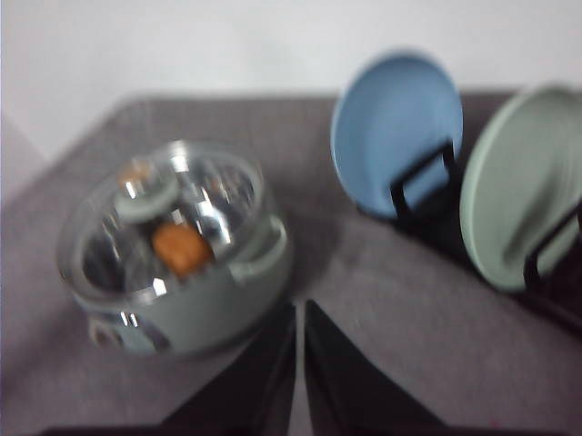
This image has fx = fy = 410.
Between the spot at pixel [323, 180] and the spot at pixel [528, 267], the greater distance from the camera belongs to the spot at pixel [323, 180].
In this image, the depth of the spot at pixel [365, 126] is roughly 493 millimetres.
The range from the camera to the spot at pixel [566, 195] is 434 millimetres.
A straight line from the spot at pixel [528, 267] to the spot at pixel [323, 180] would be 323 millimetres long.
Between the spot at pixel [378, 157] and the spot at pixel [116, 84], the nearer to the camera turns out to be the spot at pixel [378, 157].
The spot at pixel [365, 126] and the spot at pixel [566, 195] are 227 millimetres apart.
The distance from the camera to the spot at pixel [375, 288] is 481 millimetres.
